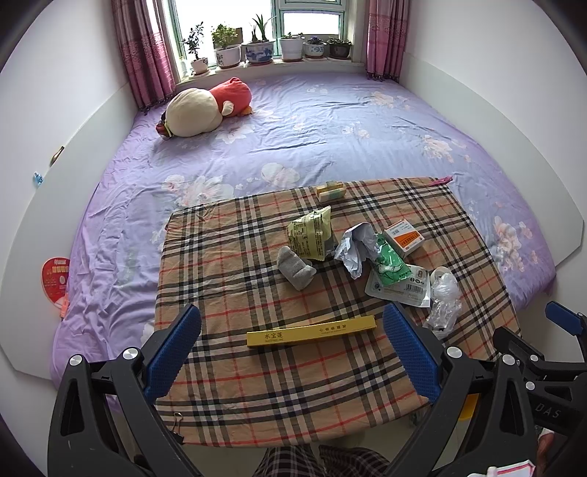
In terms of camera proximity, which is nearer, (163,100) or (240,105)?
(240,105)

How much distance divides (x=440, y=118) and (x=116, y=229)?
1.83 metres

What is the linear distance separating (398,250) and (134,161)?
1220 mm

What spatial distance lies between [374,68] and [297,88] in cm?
70.4

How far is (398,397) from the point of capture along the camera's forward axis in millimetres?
198

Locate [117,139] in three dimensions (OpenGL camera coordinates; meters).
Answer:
(-1.063, 0.619, -0.963)

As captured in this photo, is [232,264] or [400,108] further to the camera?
[400,108]

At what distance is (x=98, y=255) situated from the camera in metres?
0.58

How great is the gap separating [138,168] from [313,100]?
1056 mm

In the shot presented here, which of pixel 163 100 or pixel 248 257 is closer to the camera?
pixel 248 257

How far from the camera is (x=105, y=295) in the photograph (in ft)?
1.63

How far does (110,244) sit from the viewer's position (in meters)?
0.60

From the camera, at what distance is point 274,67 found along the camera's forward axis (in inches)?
52.72

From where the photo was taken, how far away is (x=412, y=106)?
1175mm

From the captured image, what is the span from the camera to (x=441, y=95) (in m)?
1.04

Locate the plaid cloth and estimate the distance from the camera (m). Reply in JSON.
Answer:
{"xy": [228, 264], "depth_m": 0.316}

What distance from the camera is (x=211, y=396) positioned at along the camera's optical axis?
21.0cm

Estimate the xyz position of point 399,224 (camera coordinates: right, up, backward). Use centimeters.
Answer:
(16.8, 2.7, -32.4)
